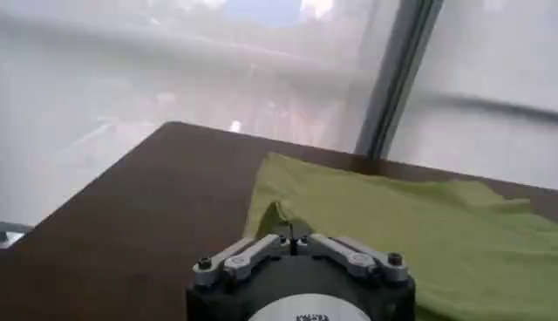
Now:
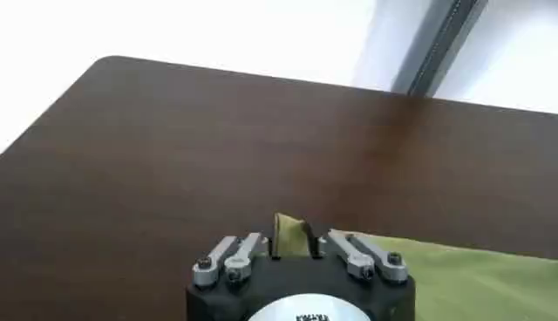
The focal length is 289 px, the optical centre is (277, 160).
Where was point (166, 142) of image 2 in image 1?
[207, 156]
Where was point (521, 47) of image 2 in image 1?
[431, 129]
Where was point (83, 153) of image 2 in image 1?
[165, 157]
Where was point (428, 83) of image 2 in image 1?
[376, 150]
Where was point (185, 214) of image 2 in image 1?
[216, 182]
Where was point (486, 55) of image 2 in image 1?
[410, 133]
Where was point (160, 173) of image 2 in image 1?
[204, 167]
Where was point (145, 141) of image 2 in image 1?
[196, 155]
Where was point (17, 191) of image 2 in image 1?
[136, 167]
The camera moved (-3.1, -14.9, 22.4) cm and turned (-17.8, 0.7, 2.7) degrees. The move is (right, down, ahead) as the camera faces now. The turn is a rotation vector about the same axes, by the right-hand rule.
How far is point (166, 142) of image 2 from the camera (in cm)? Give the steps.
In image 1: (207, 156)
Lens distortion: small
Corrected for the turn = (207, 156) rotated by (17.8, -0.7, -2.7) degrees = (197, 66)
Shift in y = 66 − 142 = -76 px
Pixels from centre = 66 − 160 = -94 px
Depth = (focal length × move down − pixels from centre × move ahead) / shift = (289 × (-14.9) − (-94) × 22.4) / (-76) = (-4306.1 − (-2105.6)) / (-76) = -2200.5 / (-76) = 29.0 cm
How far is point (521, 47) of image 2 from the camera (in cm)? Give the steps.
In image 1: (431, 129)
Lens distortion: small
Corrected for the turn = (431, 129) rotated by (17.8, -0.7, -2.7) degrees = (436, 24)
Shift in x = 436 − 521 = -85 px
Pixels from centre = 436 − 277 = 159 px
Depth = (focal length × move right − pixels from centre × move ahead) / shift = (289 × (-3.1) − 159 × 22.4) / (-85) = (-895.9 − 3561.6) / (-85) = -4457.5 / (-85) = 52.4 cm
